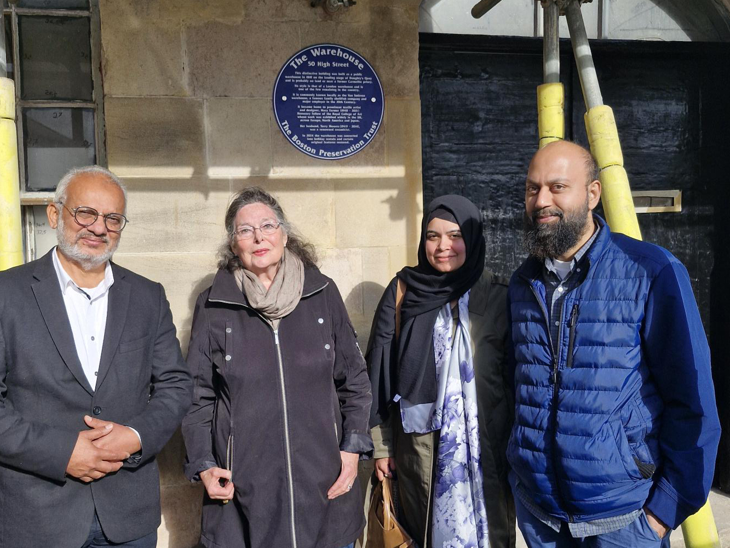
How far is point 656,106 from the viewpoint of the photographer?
14.9ft

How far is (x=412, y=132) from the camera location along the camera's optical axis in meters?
3.88

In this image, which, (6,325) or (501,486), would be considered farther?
(501,486)

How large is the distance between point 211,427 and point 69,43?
2431 millimetres

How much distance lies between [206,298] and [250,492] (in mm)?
835

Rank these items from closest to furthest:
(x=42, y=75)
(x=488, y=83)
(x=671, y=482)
(x=671, y=482), (x=42, y=75), (x=488, y=83)

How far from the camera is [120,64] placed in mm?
3497

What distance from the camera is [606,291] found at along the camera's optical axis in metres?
2.17

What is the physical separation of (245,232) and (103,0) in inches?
69.3

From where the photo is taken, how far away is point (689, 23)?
4.51 m

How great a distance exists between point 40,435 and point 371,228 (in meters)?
2.24

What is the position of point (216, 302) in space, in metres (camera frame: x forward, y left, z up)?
(2.72, 0.64, -0.12)

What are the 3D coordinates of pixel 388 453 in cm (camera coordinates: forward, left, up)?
(300, -11, -85)

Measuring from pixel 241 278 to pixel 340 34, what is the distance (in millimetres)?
1808

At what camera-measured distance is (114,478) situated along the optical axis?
2283 mm

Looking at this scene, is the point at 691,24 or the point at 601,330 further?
the point at 691,24

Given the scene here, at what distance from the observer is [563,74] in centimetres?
438

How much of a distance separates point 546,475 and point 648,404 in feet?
1.43

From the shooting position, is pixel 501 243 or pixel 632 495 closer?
pixel 632 495

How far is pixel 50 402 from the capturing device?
7.17ft

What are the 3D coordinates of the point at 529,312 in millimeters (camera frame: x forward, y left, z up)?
(2380, -624, -146)

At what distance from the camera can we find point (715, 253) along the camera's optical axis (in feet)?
15.1

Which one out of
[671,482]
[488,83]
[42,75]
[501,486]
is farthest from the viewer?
[488,83]
